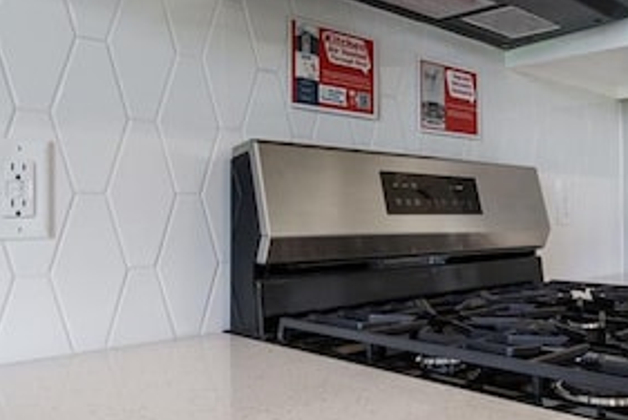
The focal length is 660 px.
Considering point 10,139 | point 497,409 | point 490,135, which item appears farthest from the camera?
point 490,135

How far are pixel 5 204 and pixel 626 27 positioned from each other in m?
1.10

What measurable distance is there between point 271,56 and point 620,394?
2.28ft

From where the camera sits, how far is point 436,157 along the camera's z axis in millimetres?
1215

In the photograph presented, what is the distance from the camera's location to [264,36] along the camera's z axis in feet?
3.34

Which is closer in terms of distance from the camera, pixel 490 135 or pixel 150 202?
pixel 150 202

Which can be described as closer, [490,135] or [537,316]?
[537,316]

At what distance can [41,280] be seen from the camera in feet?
2.64

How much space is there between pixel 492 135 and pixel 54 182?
946 millimetres

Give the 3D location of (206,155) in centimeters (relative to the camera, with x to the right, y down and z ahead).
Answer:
(-15, -8, 95)

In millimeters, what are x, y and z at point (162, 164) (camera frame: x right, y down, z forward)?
(-201, -63, 907)

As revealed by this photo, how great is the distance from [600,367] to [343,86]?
661mm

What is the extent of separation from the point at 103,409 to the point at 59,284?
257mm

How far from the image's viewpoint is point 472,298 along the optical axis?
1.10 m

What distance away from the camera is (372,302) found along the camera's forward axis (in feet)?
3.37

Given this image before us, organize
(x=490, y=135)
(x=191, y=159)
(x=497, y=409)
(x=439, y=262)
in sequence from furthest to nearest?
1. (x=490, y=135)
2. (x=439, y=262)
3. (x=191, y=159)
4. (x=497, y=409)

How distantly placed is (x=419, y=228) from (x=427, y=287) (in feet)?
0.33

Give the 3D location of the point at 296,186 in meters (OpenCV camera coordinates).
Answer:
(-0.02, -0.03, 0.94)

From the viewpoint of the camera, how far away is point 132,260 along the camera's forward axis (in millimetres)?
877

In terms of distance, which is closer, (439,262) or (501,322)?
(501,322)

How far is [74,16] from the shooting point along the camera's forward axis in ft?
2.74

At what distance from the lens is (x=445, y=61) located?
131 centimetres

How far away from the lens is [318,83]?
3.56 feet
